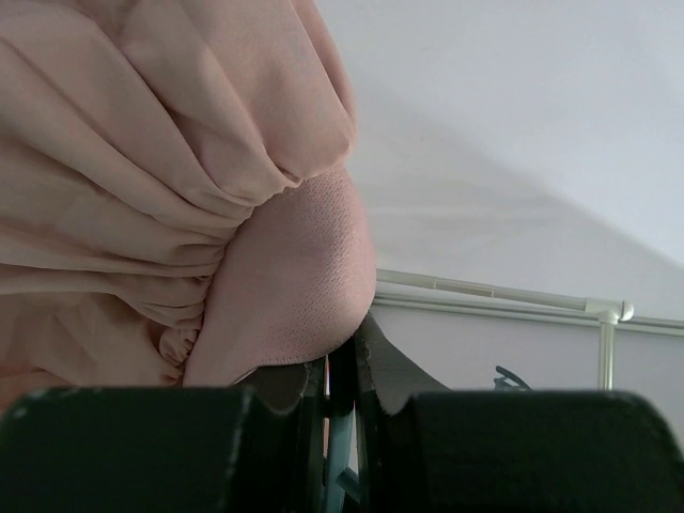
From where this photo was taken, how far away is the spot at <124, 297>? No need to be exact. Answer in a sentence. The range from the camera to the spot at <124, 297> is 6 inches.
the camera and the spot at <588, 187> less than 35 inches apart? Yes
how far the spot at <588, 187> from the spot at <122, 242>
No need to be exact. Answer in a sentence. The distance of the spot at <588, 187> from the spot at <122, 242> is about 29 inches.
